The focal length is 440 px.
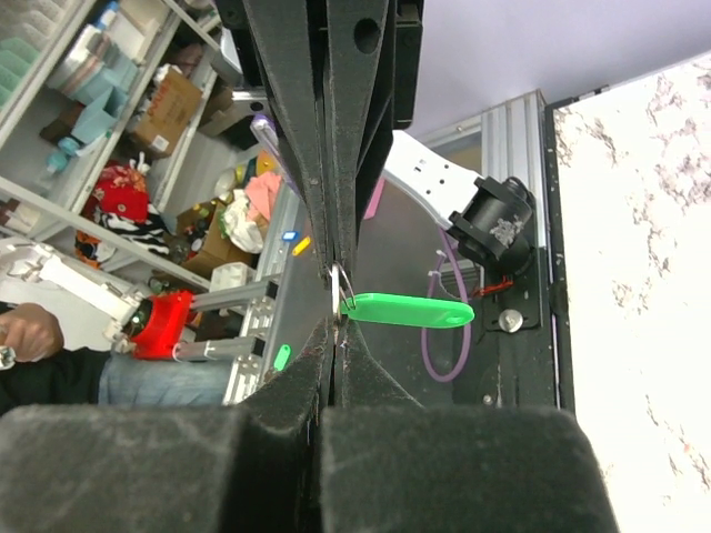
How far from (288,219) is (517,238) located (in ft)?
1.82

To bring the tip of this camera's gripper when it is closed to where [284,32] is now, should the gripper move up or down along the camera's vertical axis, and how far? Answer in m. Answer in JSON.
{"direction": "up", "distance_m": 0.090}

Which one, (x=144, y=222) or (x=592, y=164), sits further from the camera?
(x=144, y=222)

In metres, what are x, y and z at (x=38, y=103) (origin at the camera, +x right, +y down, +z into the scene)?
(-1.495, -0.771, 2.012)

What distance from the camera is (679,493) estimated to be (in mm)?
383

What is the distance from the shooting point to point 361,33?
131mm

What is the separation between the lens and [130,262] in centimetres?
200.7

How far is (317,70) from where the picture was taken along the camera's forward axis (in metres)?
0.14

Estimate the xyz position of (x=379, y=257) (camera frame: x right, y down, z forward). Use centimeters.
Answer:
(3.5, -2.0, 73.8)

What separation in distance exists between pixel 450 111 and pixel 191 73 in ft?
7.00

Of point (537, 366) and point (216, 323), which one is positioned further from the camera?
point (216, 323)

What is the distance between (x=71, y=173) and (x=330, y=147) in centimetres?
218.6

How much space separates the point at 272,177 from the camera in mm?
2083

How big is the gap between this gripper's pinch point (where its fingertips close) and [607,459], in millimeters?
410

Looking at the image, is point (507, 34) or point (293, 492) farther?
point (507, 34)

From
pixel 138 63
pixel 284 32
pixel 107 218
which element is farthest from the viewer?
pixel 138 63

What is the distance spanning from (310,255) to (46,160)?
6.057 feet

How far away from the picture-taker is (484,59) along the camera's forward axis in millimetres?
648

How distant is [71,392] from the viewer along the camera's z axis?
0.97 meters

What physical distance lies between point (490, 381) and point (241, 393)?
0.47m

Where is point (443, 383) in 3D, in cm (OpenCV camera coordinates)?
(11.1, 14.9, 56.6)

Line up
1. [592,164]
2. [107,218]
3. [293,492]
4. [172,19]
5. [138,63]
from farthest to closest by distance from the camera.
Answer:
1. [172,19]
2. [138,63]
3. [107,218]
4. [592,164]
5. [293,492]

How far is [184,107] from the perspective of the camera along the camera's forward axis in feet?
7.20

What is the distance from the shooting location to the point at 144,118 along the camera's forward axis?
6.593 feet

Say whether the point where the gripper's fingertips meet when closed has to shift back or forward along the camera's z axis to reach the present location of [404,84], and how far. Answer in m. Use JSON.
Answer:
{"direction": "forward", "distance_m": 0.027}

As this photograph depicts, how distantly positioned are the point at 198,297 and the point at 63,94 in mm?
1745

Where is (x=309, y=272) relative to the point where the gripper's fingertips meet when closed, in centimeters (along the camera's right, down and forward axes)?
(-8.7, -1.3, 68.1)
